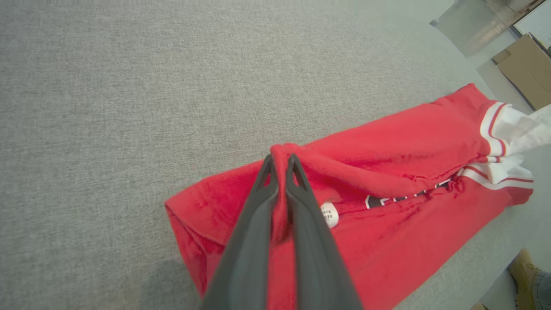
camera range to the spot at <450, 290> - 19 centimeters.
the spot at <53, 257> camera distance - 10 centimeters.
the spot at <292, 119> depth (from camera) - 19 centimeters.
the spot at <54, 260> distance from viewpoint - 10 centimeters.
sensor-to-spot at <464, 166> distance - 23 centimeters.
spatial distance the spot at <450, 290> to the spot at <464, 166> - 13 centimeters.
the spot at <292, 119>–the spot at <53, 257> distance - 18 centimeters.
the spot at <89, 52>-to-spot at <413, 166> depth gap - 5 centimeters.
